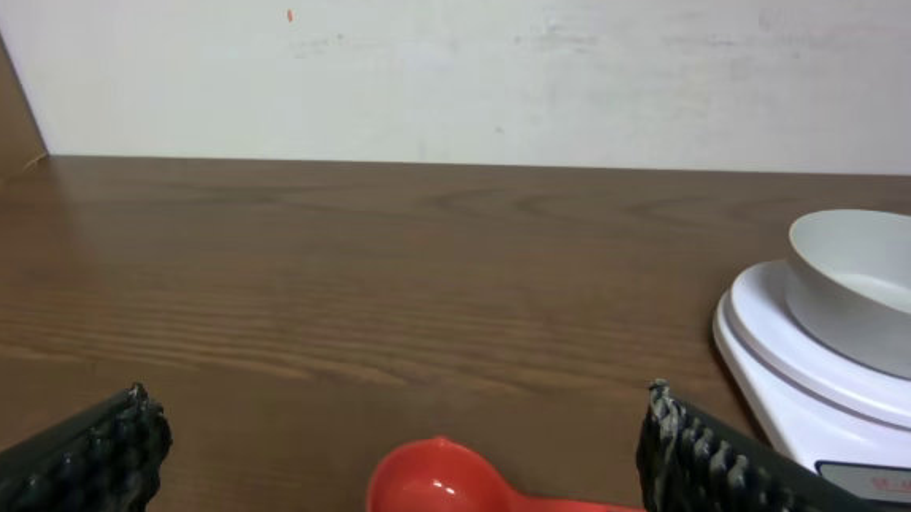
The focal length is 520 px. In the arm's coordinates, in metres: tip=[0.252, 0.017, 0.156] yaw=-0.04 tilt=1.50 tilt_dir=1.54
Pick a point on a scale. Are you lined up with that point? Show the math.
Scale: at (832, 408)
Where the gripper would land if lowered straight down: below the image
Gap right in the image ≈ 0.220 m
Gap up in the image ≈ 0.123 m
Image right, in the arm's axes = (cos(yaw), sin(yaw)) = (cos(-0.04), sin(-0.04)) = (0.999, -0.040)
Image up, in the arm's axes = (-sin(yaw), cos(yaw)) = (0.040, 0.999)
Move = gap right × image right + gap up × image up = 0.220 × (0.999, -0.040) + 0.123 × (0.040, 0.999) = (0.225, 0.114) m
Goal = tip + move = (0.252, 0.017) + (0.225, 0.114) = (0.477, 0.131) m
Length of the move = √(0.225² + 0.114²) = 0.252 m
Lined up (within 0.02 m)? 0.252 ≥ 0.02, so no
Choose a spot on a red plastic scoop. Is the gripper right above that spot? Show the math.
Red plastic scoop: at (437, 489)
Where the gripper would land if lowered straight down: below the image
Gap right in the image ≈ 0.012 m
Gap up in the image ≈ 0.087 m
Image right, in the arm's axes = (cos(yaw), sin(yaw)) = (cos(-0.04), sin(-0.04)) = (0.999, -0.040)
Image up, in the arm's axes = (-sin(yaw), cos(yaw)) = (0.040, 0.999)
Move = gap right × image right + gap up × image up = 0.012 × (0.999, -0.040) + 0.087 × (0.040, 0.999) = (0.015, 0.086) m
Goal = tip + move = (0.252, 0.017) + (0.015, 0.086) = (0.267, 0.103) m
Length of the move = √(0.015² + 0.086²) = 0.087 m
Lined up (within 0.02 m)? 0.087 ≥ 0.02, so no
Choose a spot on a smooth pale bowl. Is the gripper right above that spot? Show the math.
Smooth pale bowl: at (849, 260)
Where the gripper would land if lowered straight down: below the image
Gap right in the image ≈ 0.280 m
Gap up in the image ≈ 0.211 m
Image right, in the arm's axes = (cos(yaw), sin(yaw)) = (cos(-0.04), sin(-0.04)) = (0.999, -0.040)
Image up, in the arm's axes = (-sin(yaw), cos(yaw)) = (0.040, 0.999)
Move = gap right × image right + gap up × image up = 0.280 × (0.999, -0.040) + 0.211 × (0.040, 0.999) = (0.288, 0.200) m
Goal = tip + move = (0.252, 0.017) + (0.288, 0.200) = (0.540, 0.217) m
Length of the move = √(0.288² + 0.200²) = 0.351 m
Lined up (within 0.02 m)? 0.351 ≥ 0.02, so no
